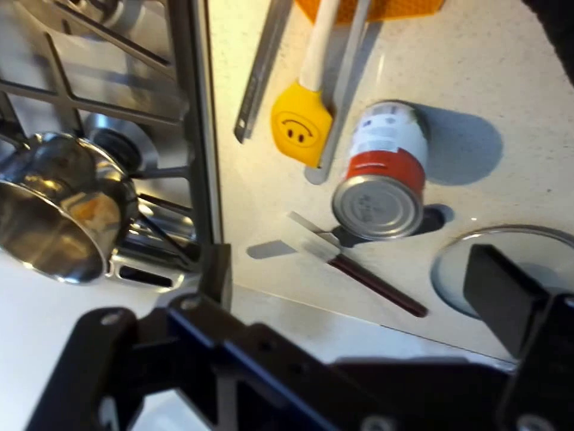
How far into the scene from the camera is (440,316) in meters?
0.603

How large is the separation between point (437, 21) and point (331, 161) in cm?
17.5

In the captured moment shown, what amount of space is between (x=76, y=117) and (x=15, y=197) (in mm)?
132

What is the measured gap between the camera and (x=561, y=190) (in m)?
0.425

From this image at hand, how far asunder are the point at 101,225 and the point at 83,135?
0.119m

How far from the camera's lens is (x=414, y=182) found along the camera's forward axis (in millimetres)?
349

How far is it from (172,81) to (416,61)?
240 millimetres

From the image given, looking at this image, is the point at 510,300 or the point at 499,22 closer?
the point at 510,300

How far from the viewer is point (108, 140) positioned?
0.532m

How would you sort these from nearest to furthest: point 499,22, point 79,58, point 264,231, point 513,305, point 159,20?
point 513,305
point 499,22
point 159,20
point 79,58
point 264,231

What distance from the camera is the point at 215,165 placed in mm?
538

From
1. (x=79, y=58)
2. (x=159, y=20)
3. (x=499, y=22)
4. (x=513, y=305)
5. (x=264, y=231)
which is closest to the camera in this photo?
(x=513, y=305)

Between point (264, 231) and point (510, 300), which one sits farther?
point (264, 231)

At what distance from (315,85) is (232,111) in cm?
11.7

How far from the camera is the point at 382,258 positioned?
1.843 feet

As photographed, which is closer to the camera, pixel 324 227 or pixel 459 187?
pixel 459 187

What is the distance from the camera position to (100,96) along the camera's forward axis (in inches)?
19.78

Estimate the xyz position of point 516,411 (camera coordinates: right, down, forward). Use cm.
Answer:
(3.8, 3.2, 7.4)

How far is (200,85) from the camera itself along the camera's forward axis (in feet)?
1.485

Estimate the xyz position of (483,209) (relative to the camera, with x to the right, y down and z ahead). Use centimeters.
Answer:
(20.2, -0.6, 46.4)

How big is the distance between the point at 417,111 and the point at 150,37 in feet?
0.876

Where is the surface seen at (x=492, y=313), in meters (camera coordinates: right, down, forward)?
(0.067, 0.032, 0.146)

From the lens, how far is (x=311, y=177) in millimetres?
504
